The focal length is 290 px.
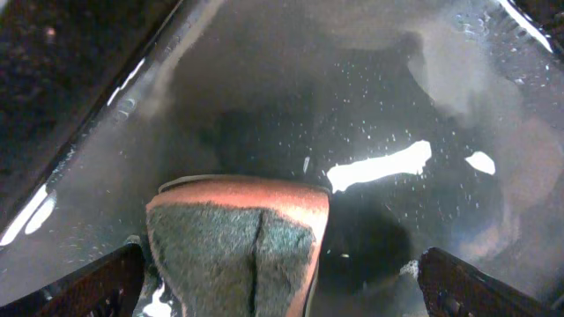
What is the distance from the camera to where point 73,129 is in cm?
9.2

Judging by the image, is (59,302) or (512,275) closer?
(59,302)

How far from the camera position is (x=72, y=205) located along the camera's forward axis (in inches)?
3.83

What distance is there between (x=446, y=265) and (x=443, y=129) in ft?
0.149

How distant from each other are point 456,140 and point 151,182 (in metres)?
0.107

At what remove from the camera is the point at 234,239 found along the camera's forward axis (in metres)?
0.080

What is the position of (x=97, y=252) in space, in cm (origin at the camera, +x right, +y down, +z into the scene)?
(-6.5, 3.3, 9.9)

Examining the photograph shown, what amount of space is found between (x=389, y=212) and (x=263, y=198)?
4.8cm

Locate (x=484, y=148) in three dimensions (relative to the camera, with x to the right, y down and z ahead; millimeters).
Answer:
(71, -4, 100)

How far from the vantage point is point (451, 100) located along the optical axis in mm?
98

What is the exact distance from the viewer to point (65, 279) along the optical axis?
6.8 cm

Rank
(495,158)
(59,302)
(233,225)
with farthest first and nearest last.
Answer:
(495,158) → (233,225) → (59,302)

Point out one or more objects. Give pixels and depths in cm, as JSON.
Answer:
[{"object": "wet black tray", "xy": [370, 105], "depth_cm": 9.8}, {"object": "sponge", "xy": [235, 242], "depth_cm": 8.0}]

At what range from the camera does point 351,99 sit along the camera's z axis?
97 millimetres

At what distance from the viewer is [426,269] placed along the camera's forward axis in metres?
0.092

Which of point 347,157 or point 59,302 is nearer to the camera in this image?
point 59,302

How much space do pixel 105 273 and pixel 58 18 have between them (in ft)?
0.211

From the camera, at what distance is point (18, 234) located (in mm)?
97
